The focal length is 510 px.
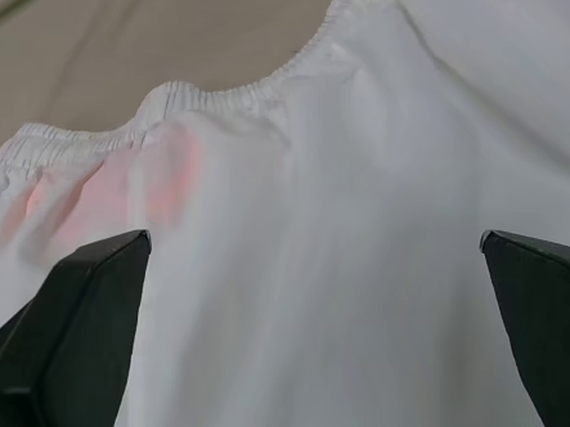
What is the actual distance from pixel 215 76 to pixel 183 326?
12.7 centimetres

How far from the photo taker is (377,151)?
0.589 feet

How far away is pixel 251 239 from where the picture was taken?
0.177 metres

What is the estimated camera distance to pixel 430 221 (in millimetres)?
167

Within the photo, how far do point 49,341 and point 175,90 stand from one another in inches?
7.03

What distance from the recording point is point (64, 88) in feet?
0.927

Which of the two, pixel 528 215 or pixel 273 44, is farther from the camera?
pixel 273 44

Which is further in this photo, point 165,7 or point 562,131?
point 165,7

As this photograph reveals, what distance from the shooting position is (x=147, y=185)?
199mm

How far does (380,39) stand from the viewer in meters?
0.196

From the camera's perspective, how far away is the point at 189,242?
7.14 inches

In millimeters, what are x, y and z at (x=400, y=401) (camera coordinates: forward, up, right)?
(150, -56, 34)

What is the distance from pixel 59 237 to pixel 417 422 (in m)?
0.151

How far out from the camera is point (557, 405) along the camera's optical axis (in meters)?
0.081

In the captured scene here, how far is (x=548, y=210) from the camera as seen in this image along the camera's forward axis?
158 millimetres

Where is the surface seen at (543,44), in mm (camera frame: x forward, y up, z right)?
(171, 56, 86)

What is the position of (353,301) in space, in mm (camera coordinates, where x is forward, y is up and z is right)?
(166, -29, 22)

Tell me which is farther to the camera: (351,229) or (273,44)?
(273,44)

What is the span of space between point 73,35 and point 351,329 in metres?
0.247

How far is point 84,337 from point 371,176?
125mm

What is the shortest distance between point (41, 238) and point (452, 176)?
0.528 ft
